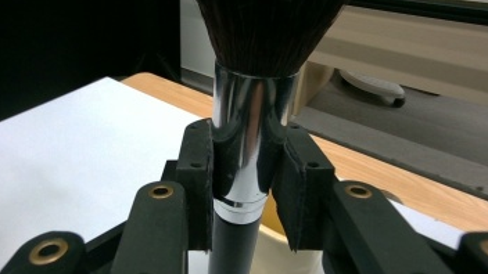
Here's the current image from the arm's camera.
the silver ferrule at pixel (251, 97)_width: 2.0 centimeters.
depth reading for the silver ferrule at pixel (251, 97): 7.6 centimeters.
distance camera to the brush at pixel (272, 2): 5.8 centimeters.
